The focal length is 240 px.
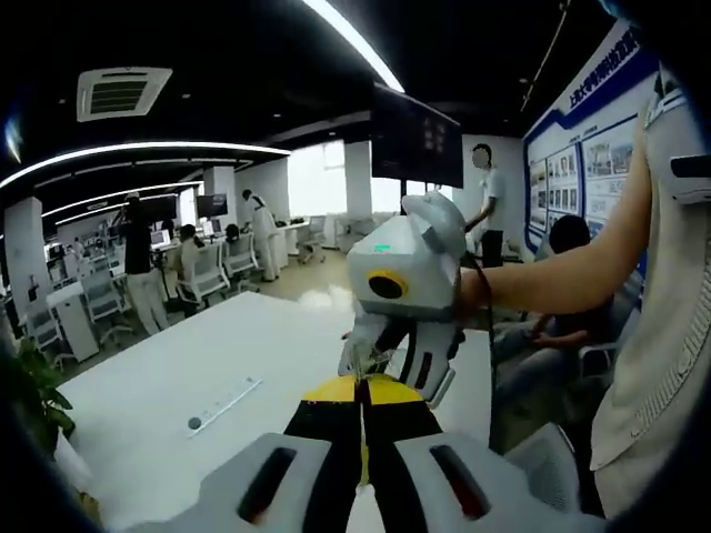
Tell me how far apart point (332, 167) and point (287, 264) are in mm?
2486

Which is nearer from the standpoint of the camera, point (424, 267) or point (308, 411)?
point (308, 411)

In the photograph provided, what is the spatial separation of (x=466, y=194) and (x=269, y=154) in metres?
4.994

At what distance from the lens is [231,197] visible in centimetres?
591.4

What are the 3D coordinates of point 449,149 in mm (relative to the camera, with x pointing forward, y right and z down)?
(934, 411, -540)

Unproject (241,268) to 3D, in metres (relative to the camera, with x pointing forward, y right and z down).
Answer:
(3.013, -1.663, 0.022)

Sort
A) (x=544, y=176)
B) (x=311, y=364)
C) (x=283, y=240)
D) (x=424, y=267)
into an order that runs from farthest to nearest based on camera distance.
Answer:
(x=283, y=240) → (x=544, y=176) → (x=311, y=364) → (x=424, y=267)

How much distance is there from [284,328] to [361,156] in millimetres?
4855

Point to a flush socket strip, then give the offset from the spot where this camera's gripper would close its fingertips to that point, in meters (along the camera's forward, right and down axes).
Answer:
(227, 398), offset (0.342, -0.340, 0.289)

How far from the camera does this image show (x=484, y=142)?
3.680 metres

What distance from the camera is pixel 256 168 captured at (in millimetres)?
5906

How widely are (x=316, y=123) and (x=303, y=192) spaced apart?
192.6cm

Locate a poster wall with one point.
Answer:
(577, 167)

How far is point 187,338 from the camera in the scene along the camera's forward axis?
716 millimetres

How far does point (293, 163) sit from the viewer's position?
5.465 metres

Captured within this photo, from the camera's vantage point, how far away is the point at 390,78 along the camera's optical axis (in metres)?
1.914

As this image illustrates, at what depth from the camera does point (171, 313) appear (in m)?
2.444

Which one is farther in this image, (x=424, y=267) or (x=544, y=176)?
(x=544, y=176)

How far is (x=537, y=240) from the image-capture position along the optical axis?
301.3 cm
